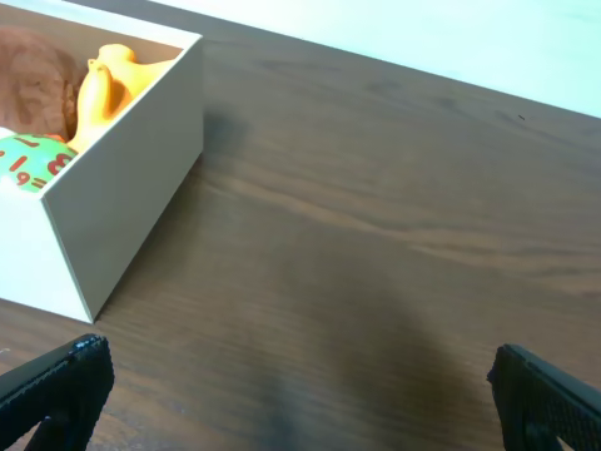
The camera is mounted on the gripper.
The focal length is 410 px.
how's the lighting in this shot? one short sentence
It's well lit, with soft shadows on the tabletop and a very bright area at the top.
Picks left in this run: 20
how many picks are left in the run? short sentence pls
There are 20 picks left in this run.
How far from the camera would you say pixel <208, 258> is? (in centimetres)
28.5 centimetres
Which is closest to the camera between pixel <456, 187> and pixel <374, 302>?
pixel <374, 302>
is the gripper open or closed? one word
Open
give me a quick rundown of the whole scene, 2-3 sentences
A white open-topped box sits at the upper left on a dark wood-grain surface, holding a yellow object, a brown one and a green one with red markings. The rest of the surface is mostly bare, with a pale bluish area beyond its far edge. Two black gripper fingers poke in at the bottom corners.
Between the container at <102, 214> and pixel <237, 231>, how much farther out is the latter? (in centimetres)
8.9 centimetres
